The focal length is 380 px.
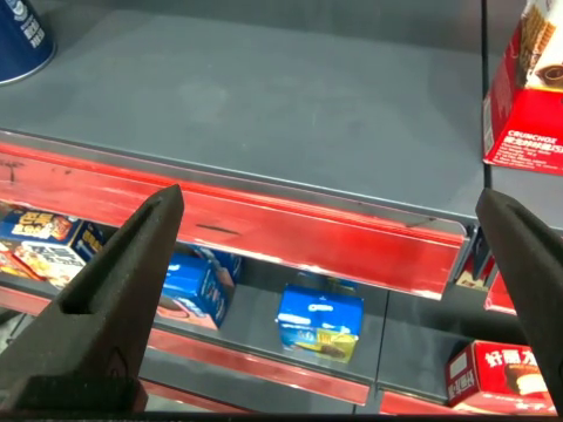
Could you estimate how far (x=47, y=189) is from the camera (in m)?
0.246

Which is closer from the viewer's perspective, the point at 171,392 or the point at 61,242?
the point at 61,242

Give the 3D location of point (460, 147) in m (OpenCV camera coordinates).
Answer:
(0.101, -0.036, 0.210)

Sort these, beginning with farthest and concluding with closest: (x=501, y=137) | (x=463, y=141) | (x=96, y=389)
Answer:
(x=463, y=141) > (x=501, y=137) > (x=96, y=389)

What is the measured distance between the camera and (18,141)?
0.238 meters

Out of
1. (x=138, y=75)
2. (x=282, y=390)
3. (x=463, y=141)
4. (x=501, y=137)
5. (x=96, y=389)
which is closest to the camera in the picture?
(x=96, y=389)

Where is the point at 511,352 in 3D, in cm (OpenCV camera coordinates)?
(27.0, 16.6, 43.0)

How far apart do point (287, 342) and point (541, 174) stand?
15.96 inches

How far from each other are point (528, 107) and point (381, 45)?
0.124 m

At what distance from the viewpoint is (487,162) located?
201 mm

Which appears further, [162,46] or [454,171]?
[162,46]

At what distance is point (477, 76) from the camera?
24.0 cm

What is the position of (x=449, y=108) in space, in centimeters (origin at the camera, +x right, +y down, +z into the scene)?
(10.3, -6.3, 22.7)

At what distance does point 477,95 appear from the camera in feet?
0.758

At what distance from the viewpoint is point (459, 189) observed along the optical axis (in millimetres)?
196

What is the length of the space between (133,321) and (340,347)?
1.459 feet

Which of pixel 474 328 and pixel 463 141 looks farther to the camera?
pixel 474 328

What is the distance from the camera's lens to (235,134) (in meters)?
0.228

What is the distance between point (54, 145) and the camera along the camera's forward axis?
0.232 meters

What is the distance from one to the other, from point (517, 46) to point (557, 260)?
131 mm

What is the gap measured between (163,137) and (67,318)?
171 millimetres

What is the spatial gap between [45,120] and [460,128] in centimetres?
25.2

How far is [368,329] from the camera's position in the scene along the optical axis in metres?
0.573
